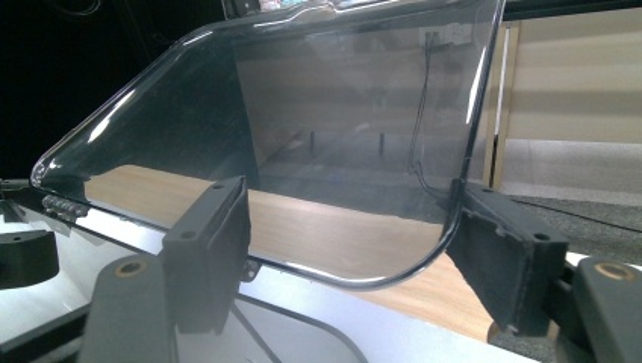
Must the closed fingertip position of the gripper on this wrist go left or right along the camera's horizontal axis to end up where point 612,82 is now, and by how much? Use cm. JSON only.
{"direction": "right", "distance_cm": 84.7}

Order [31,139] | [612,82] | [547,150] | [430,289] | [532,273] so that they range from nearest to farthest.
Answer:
[532,273]
[430,289]
[612,82]
[31,139]
[547,150]

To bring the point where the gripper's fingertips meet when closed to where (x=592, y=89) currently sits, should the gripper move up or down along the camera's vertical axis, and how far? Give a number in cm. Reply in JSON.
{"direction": "up", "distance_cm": 28.6}

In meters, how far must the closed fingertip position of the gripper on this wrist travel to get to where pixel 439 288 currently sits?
0.14

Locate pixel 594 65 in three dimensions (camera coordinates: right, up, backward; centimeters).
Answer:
(80.3, 34.0, -95.3)

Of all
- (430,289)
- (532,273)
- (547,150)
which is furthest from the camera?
(547,150)

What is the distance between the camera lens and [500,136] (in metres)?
1.19

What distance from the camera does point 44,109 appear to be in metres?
1.08

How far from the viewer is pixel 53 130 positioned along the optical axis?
111.1 cm

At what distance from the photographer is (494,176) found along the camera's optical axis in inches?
49.99

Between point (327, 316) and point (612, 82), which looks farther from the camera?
point (612, 82)

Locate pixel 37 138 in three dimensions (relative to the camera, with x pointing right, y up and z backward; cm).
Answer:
(-93.5, 14.4, -107.7)

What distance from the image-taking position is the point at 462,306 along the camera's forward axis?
8.09 inches

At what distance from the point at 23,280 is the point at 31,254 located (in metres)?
0.01

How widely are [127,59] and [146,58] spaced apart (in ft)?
0.38

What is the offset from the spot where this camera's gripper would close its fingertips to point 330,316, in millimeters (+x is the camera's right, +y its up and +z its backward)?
(-3, -69, -75)

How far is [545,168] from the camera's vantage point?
4.503 feet

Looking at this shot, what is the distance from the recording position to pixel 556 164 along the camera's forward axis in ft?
4.53

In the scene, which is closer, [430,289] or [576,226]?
[430,289]

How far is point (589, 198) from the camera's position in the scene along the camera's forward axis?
1.18 meters

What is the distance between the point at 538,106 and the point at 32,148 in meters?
1.67

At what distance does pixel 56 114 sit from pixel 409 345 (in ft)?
4.50

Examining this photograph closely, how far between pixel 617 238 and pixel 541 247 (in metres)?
1.32

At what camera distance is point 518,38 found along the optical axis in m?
1.00

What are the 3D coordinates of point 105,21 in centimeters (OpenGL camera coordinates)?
(-78.1, 58.3, -118.6)

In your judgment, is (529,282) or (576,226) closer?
(529,282)
